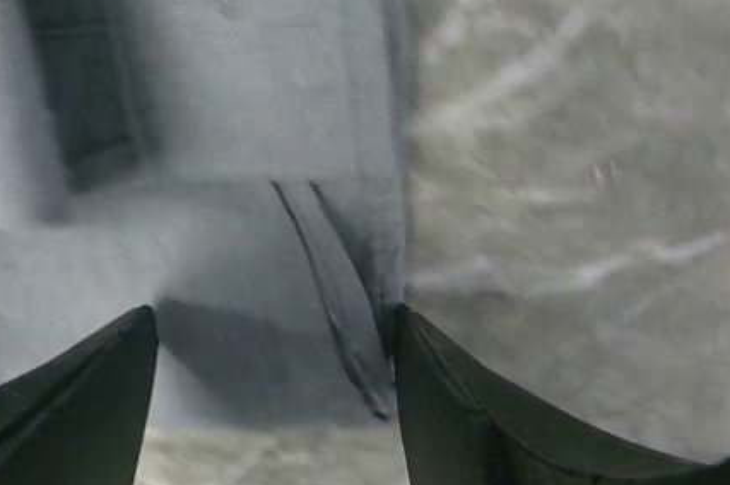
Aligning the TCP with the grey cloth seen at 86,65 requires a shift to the left.
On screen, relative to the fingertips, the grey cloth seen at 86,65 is higher.
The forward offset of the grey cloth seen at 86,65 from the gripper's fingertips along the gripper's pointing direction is 3.3 cm.
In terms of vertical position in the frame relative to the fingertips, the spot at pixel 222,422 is further down.
